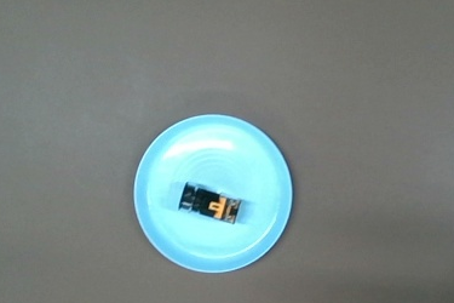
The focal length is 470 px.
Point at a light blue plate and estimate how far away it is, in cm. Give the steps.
Location: (220, 154)
Edges: (134, 193), (292, 193)
Span in the image = 292 - 134 = 158 px
Real span ≈ 18.7 cm
Depth = focal length × real span / span in the image = 470 × 18.7 / 158 = 55.6 cm
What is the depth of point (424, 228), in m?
0.570
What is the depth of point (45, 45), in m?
0.560
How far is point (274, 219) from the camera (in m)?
0.563
